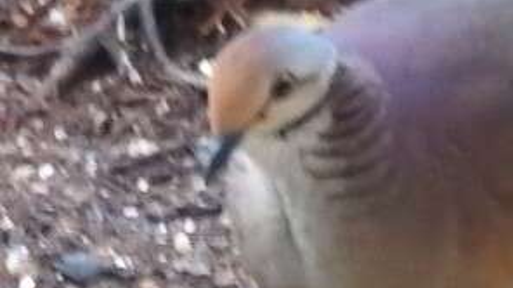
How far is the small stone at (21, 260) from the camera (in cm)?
260.5
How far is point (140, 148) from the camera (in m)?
2.867
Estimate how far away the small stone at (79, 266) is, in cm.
257.8
